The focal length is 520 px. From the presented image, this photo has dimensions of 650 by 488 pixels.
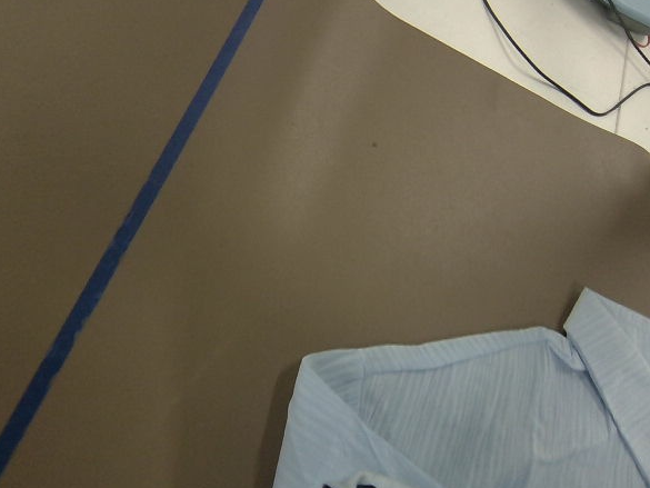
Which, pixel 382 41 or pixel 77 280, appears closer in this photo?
pixel 77 280

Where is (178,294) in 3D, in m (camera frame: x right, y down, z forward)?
(-0.085, 0.029, 0.298)

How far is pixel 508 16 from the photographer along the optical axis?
0.604 meters

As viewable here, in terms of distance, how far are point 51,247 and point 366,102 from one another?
0.230 metres

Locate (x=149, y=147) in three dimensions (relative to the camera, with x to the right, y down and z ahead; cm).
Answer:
(-10.9, -6.0, 31.7)

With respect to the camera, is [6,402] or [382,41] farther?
[382,41]

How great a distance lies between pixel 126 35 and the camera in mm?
334

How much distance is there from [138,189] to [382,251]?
160mm

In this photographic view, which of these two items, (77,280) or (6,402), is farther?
(77,280)

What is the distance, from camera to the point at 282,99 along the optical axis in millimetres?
356

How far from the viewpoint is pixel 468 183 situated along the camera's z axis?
15.17 inches

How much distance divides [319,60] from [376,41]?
5.3 cm

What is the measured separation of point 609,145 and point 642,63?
30.2cm

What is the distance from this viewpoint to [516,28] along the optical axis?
60.2 centimetres

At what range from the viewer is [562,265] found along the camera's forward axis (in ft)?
1.283

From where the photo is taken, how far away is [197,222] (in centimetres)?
31.3

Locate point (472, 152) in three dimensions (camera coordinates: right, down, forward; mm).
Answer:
(112, -69, 395)

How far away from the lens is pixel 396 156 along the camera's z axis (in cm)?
37.2

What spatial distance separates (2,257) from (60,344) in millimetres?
57

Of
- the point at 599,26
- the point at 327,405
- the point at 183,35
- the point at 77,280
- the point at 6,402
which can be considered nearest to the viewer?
the point at 6,402

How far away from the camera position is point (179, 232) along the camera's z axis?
0.308 m

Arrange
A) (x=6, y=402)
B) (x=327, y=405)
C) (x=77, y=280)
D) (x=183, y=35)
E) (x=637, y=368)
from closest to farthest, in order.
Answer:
(x=6, y=402) → (x=77, y=280) → (x=327, y=405) → (x=183, y=35) → (x=637, y=368)

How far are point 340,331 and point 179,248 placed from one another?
0.362 feet
